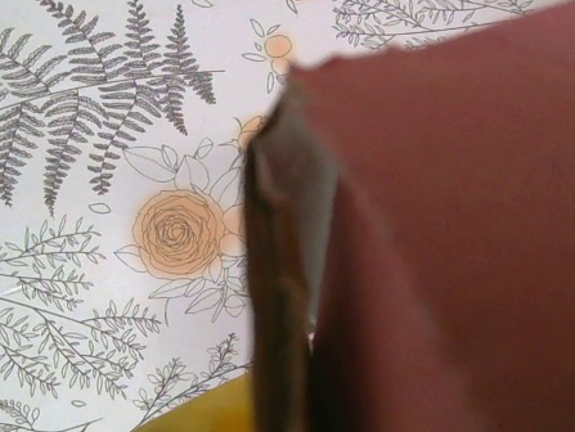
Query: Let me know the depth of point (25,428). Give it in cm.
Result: approx. 22.3 cm
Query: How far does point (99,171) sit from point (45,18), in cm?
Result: approx. 7.4 cm
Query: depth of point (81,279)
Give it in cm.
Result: approx. 22.7 cm
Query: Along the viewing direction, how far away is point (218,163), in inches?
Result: approx. 9.2 in
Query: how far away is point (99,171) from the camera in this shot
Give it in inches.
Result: approx. 9.0 in
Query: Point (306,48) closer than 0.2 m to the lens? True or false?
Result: false
